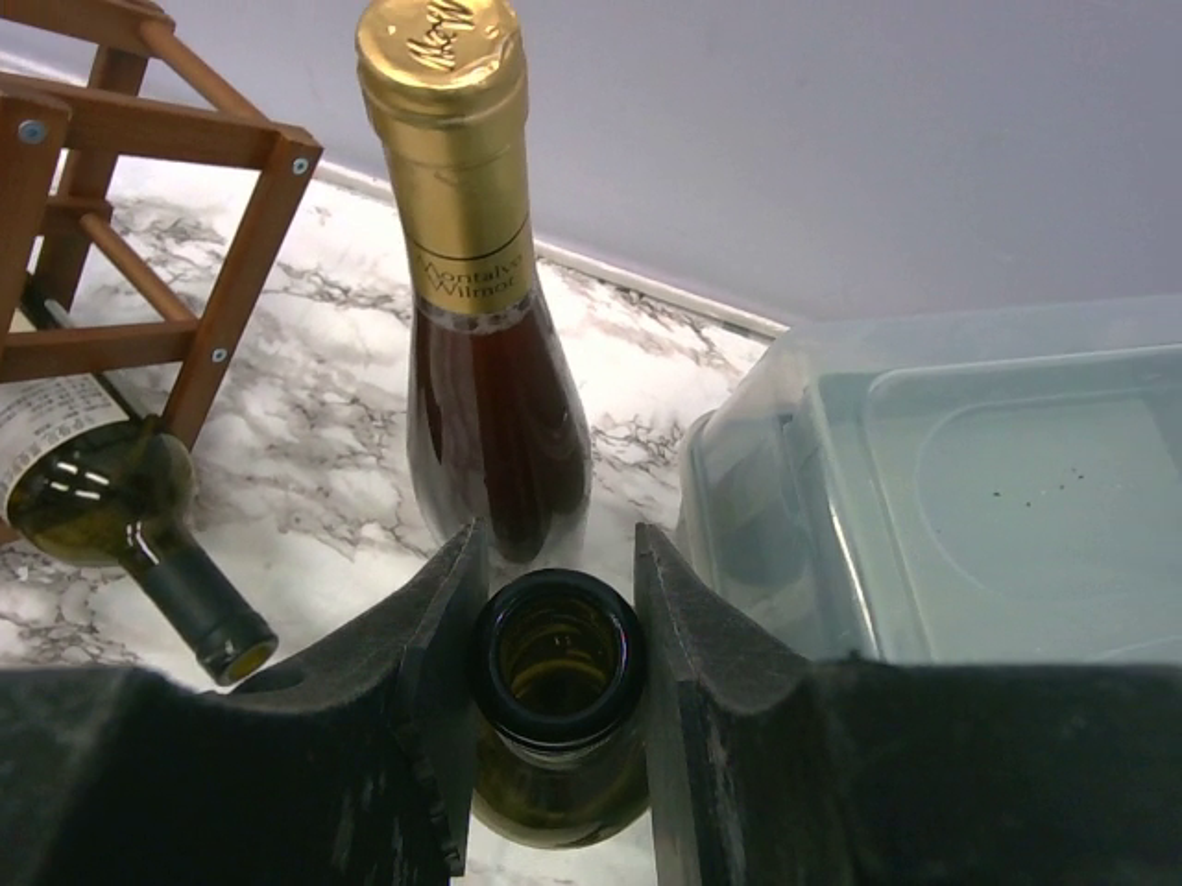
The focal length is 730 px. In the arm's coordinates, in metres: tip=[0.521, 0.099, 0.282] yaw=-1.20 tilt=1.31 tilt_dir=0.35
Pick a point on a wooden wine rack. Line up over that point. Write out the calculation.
Wooden wine rack: pixel (100, 120)
Spot straight below the gripper: (551, 696)
Error right in the picture ~ -0.160 m
Error up in the picture ~ 0.162 m
Picture right, in the arm's axes = (cos(yaw), sin(yaw)) = (cos(-1.20), sin(-1.20)) = (0.362, -0.932)
Picture up, in the arm's axes = (-sin(yaw), cos(yaw)) = (0.932, 0.362)
Move = error right * picture right + error up * picture up = -0.160 * (0.362, -0.932) + 0.162 * (0.932, 0.362) = (0.093, 0.208) m
Goal = tip + move = (0.521, 0.099) + (0.093, 0.208) = (0.614, 0.307) m
Distance to move = sqrt(0.093**2 + 0.208**2) = 0.228 m
Lined up to begin with (within 0.02 m)? 0.228 >= 0.02, so no
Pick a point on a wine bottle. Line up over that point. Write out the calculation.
Wine bottle: pixel (96, 484)
Spot straight below the gripper: (551, 696)
Error right in the picture ~ -0.198 m
Error up in the picture ~ 0.074 m
Picture right, in the arm's axes = (cos(yaw), sin(yaw)) = (cos(-1.20), sin(-1.20)) = (0.362, -0.932)
Picture up, in the arm's axes = (-sin(yaw), cos(yaw)) = (0.932, 0.362)
Move = error right * picture right + error up * picture up = -0.198 * (0.362, -0.932) + 0.074 * (0.932, 0.362) = (-0.003, 0.211) m
Goal = tip + move = (0.521, 0.099) + (-0.003, 0.211) = (0.518, 0.310) m
Distance to move = sqrt((-0.003)**2 + 0.211**2) = 0.211 m
Lined up to begin with (within 0.02 m)? 0.211 >= 0.02, so no
